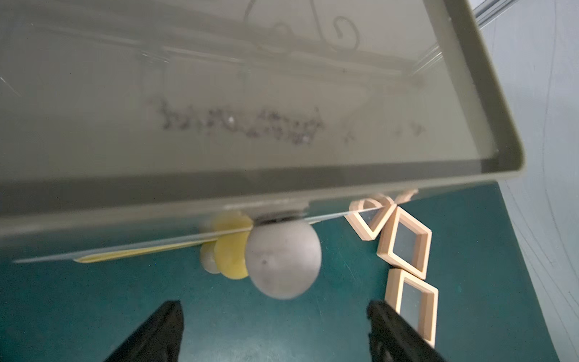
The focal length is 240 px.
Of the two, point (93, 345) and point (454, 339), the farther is point (454, 339).
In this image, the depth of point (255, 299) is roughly 24.5 centimeters.
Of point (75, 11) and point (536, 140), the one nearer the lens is point (75, 11).
